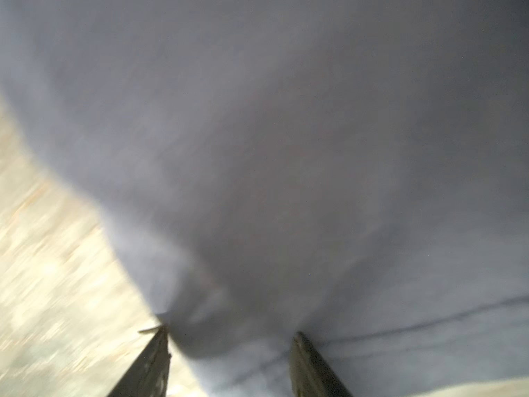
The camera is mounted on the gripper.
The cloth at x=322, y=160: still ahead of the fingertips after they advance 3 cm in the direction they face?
nope

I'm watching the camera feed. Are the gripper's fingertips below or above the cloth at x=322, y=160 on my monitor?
below

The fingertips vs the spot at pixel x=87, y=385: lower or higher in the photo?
higher

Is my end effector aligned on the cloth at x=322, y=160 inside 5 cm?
nope

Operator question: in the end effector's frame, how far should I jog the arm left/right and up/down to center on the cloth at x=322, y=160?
3.1 cm right, then 6.7 cm up

